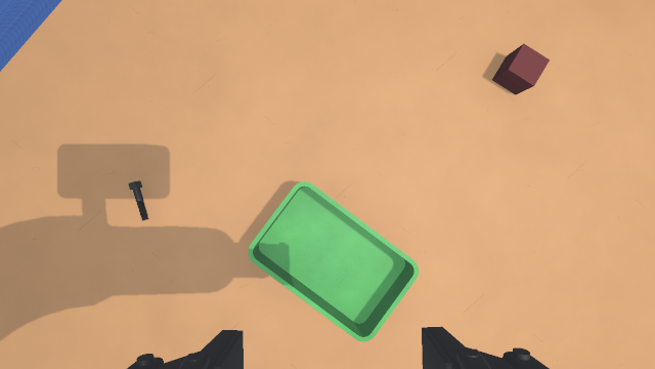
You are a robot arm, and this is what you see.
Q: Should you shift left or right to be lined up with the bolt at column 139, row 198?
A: left
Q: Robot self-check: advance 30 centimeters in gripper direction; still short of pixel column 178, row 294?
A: no
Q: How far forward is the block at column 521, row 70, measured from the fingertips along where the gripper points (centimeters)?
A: 14.5 centimeters
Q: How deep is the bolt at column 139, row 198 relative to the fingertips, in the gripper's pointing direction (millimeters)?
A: 152 millimeters
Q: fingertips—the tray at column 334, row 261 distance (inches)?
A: 6.4 inches
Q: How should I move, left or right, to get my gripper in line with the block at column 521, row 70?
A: right
